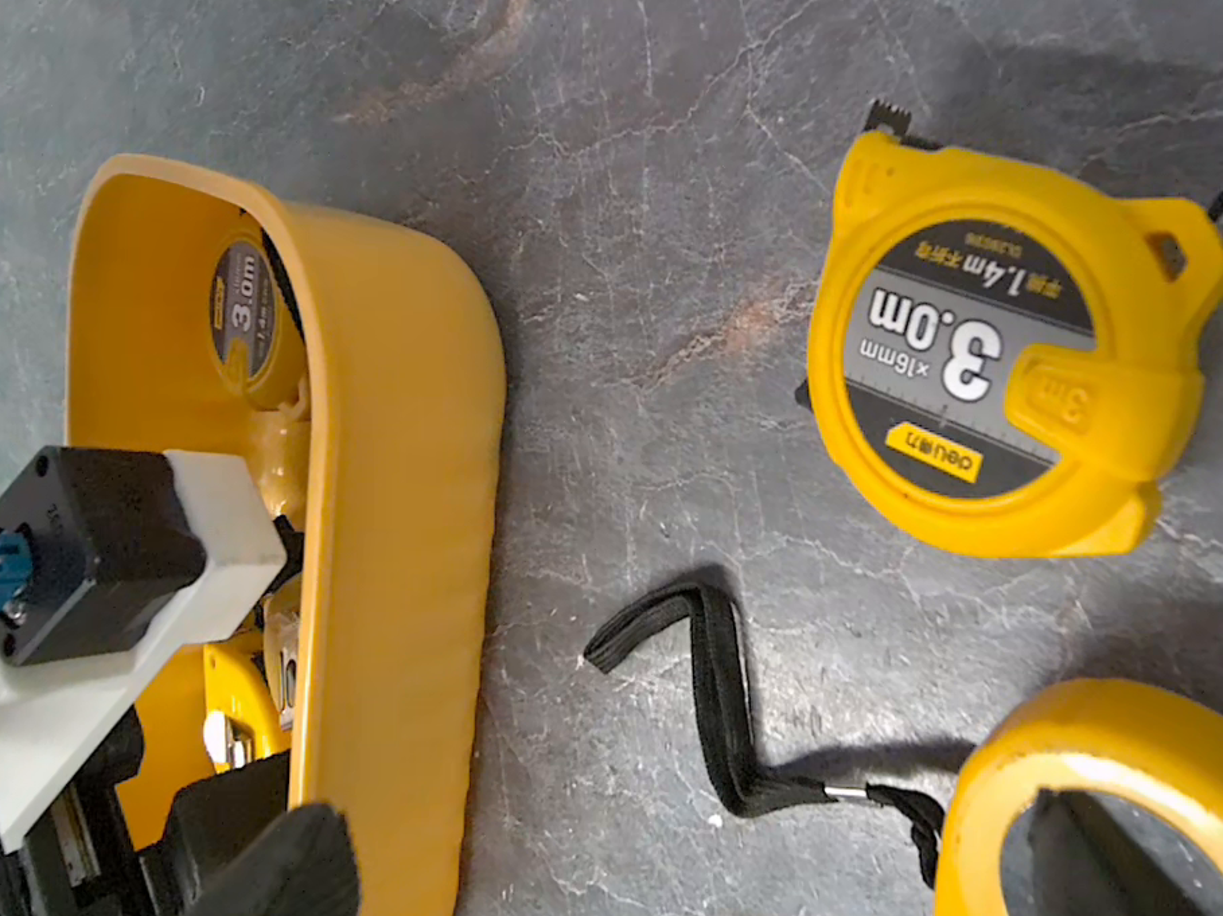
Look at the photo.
For a 1 in opening, is the yellow plastic tape measure seen at <1019, 299> narrow enough? Reply YES or NO.
NO.

Which one is more distant from the lens: the soft black strap seen at <696, 601> or the rounded yellow tape measure seen at <1109, 736>?
The soft black strap.

How far apart, point to point, are the yellow plastic tape measure seen at <1019, 299> and the rounded yellow tape measure seen at <1109, 736>?
~2.5 in.

What's the camera depth reading for the yellow plastic tape measure seen at <1019, 299>?
~5.4 in.

